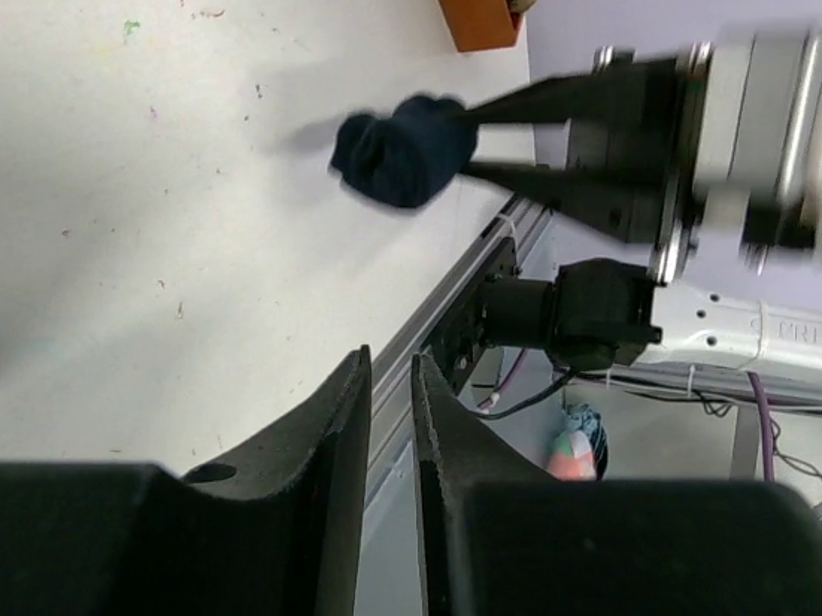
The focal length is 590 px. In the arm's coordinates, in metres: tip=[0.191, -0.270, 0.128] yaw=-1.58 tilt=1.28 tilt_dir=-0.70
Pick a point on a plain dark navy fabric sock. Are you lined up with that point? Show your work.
Plain dark navy fabric sock: at (402, 157)
Going straight down, the gripper lands at: (86, 334)
Offset right in the image ≈ 0.071 m
Offset up in the image ≈ 0.067 m
Image right, in the arm's axes = (cos(yaw), sin(yaw)) = (cos(-1.58), sin(-1.58)) = (-0.009, -1.000)
Image up, in the arm's axes = (-sin(yaw), cos(yaw)) = (1.000, -0.009)
Move = offset right · image right + offset up · image up = 0.071 · (-0.009, -1.000) + 0.067 · (1.000, -0.009) = (0.066, -0.072) m
Target = tip + move = (0.191, -0.270) + (0.066, -0.072) = (0.257, -0.342) m
Length of the move = √(0.066² + (-0.072)²) = 0.098 m
Lined up (within 0.02 m)? 0.098 ≥ 0.02, so no
